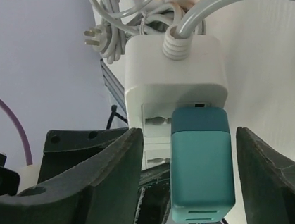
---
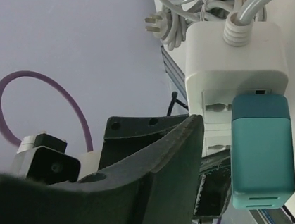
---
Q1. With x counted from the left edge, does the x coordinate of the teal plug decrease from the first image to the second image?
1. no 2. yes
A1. 1.

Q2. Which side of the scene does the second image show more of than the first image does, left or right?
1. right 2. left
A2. 2.

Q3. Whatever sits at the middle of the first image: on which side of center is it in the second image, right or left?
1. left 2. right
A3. 2.

